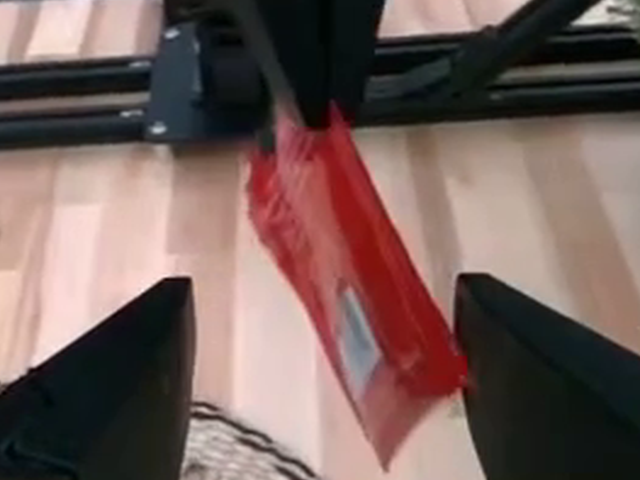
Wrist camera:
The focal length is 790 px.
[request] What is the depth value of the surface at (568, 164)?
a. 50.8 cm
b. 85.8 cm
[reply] a
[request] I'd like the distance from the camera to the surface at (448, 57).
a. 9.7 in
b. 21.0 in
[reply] b
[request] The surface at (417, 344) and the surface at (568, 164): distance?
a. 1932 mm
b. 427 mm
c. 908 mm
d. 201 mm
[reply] b
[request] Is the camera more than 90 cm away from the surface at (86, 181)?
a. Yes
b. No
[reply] b
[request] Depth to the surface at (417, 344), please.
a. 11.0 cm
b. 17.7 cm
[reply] a
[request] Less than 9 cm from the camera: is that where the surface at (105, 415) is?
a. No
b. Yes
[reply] b
